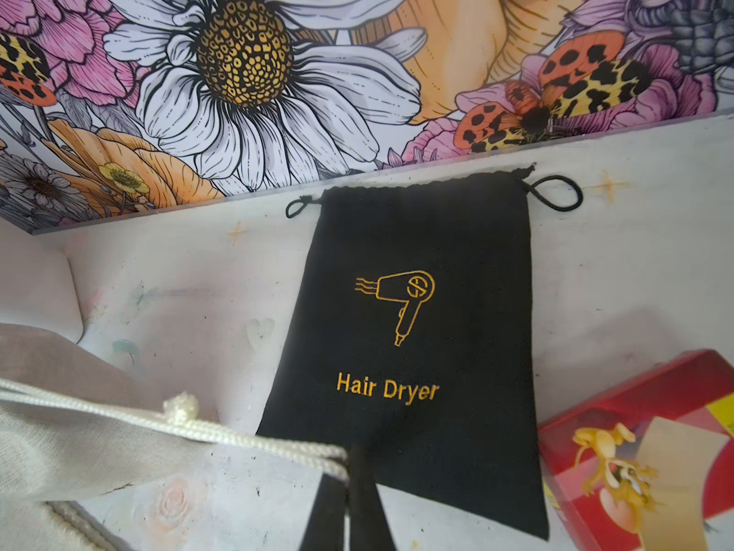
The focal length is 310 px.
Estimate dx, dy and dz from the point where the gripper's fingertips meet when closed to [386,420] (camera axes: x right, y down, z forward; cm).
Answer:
(2.1, 4.8, 13.9)

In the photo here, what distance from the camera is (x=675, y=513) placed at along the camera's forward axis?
154 millimetres

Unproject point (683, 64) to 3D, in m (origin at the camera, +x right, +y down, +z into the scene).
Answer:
(0.254, -0.159, 0.278)

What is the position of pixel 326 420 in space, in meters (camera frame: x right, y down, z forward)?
(-0.034, 0.111, 0.246)

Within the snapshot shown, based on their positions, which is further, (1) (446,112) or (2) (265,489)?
(1) (446,112)

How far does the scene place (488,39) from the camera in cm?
26.9

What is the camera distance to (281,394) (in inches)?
10.27

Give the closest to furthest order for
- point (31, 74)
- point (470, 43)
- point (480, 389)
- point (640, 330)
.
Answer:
1. point (480, 389)
2. point (640, 330)
3. point (470, 43)
4. point (31, 74)

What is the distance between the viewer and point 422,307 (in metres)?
0.263

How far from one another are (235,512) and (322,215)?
10.42 inches

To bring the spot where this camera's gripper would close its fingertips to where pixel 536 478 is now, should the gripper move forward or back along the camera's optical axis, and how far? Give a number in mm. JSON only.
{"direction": "forward", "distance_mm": 70}

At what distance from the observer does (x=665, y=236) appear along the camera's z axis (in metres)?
0.253

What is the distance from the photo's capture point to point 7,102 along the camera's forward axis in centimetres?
33.2

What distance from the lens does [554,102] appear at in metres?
0.311

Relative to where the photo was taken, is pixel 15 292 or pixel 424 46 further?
pixel 15 292

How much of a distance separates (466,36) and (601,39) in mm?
103

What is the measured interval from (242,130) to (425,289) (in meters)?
0.271

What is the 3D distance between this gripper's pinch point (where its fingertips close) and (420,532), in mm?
163

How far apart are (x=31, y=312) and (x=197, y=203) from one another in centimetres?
23.1

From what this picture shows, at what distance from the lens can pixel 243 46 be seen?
280mm

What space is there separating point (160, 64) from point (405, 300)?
12.52 inches

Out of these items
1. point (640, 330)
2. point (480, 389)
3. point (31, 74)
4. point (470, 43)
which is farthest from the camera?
point (31, 74)

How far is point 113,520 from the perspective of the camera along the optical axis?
0.853ft

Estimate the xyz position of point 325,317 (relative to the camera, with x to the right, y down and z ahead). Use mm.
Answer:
(-40, 38, 286)

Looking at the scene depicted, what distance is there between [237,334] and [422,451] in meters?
0.211

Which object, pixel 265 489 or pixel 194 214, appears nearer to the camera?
pixel 265 489

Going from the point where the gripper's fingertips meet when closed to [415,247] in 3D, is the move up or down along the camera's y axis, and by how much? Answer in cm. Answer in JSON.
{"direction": "up", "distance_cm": 7.8}
